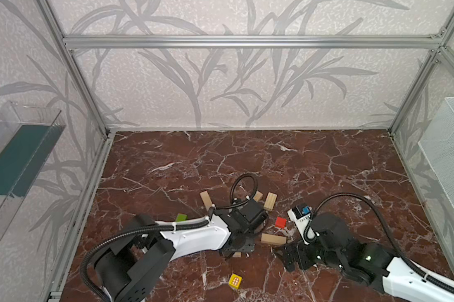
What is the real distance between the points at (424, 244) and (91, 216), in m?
1.05
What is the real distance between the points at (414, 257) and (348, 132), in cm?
53.3
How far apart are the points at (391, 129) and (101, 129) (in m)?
1.20
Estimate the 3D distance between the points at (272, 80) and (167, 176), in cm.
51.7
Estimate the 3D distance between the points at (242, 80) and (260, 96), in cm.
10.0
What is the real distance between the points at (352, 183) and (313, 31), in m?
0.53
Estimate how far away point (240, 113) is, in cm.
122.9
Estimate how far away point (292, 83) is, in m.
1.13
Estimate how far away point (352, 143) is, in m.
1.21
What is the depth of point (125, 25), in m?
0.95
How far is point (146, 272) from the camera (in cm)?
46.3
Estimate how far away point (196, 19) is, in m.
0.94
